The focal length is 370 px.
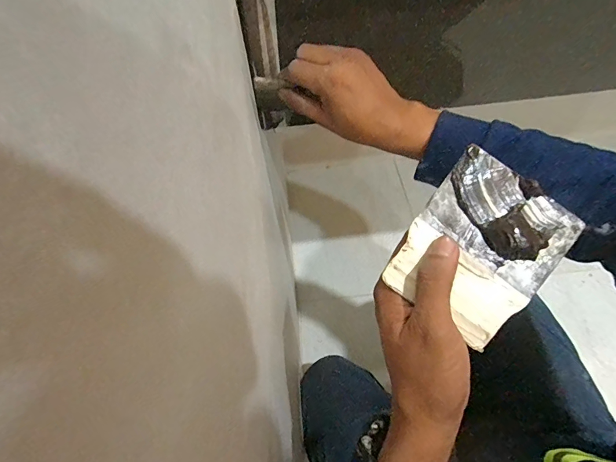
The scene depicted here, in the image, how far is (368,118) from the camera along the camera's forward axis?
366mm

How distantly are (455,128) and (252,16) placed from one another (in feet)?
0.782

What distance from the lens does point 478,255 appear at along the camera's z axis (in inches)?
9.56

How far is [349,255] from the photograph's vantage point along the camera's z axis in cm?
110.1

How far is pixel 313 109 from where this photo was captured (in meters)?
0.389

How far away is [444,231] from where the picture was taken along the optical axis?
0.807 ft

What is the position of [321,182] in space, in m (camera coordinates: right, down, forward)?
(0.048, -0.172, 1.295)

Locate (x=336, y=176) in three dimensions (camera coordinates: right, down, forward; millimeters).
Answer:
(100, -189, 1284)

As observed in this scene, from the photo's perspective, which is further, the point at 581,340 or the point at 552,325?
the point at 581,340

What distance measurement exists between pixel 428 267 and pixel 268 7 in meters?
0.315

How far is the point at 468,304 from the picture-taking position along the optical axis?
24.1 centimetres

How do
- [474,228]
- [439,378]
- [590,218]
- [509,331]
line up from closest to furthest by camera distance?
1. [439,378]
2. [474,228]
3. [590,218]
4. [509,331]

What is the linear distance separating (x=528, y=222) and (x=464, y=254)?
0.045m

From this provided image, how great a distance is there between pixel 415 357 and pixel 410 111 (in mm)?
258

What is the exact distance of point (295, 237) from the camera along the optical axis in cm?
114.8

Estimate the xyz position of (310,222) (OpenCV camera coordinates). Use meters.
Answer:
(0.006, -0.029, 1.180)

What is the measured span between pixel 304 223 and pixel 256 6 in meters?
0.822

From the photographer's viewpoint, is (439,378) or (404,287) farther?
(404,287)

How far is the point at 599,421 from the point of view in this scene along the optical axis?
0.453m

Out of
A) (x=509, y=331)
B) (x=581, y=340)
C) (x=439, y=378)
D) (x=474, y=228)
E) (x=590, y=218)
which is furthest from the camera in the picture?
(x=581, y=340)

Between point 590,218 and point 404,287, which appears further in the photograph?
point 590,218

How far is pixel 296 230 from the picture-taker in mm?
1154

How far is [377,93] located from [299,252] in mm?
758
